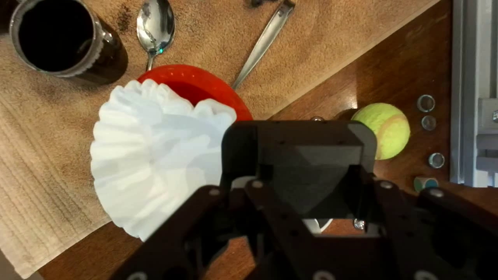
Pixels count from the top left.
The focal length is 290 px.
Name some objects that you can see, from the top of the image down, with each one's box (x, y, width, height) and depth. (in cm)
glass of dark liquid: [10, 0, 118, 85]; 29.4 cm
silver spoon: [137, 0, 38, 71]; 31.6 cm
brown towel: [0, 0, 437, 278]; 33.1 cm
metal utensil handle: [232, 0, 63, 89]; 33.5 cm
gray metal frame: [450, 0, 48, 187]; 32.1 cm
metal utensil handle: [146, 52, 9, 19]; 32.9 cm
red plate: [138, 65, 115, 56]; 23.8 cm
yellow tennis ball: [352, 103, 58, 56]; 29.2 cm

